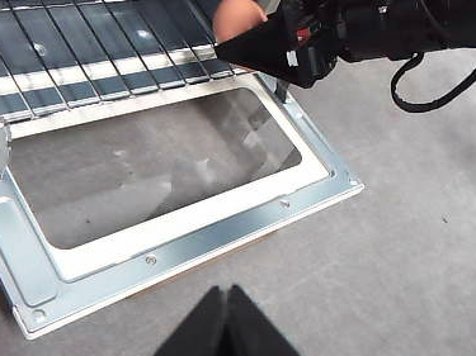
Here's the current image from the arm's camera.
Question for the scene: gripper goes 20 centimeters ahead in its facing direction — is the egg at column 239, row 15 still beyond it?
yes
